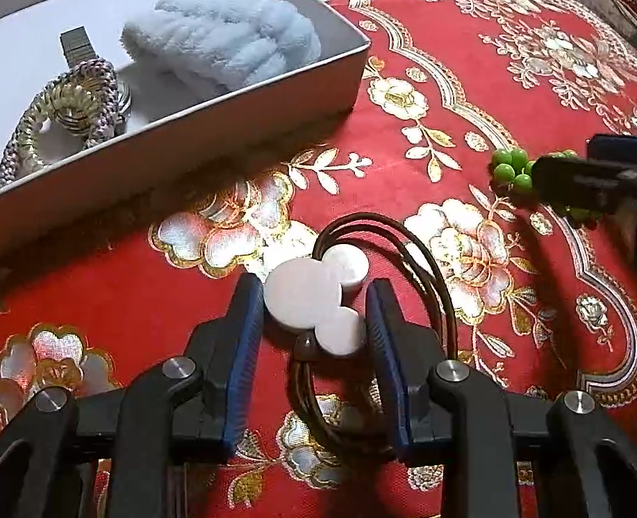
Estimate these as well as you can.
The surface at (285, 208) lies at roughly 15.5 cm from the camera.
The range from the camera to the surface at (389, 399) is 8.8 cm.
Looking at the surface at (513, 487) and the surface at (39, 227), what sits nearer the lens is the surface at (513, 487).
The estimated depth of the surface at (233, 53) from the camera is 14.4 cm.
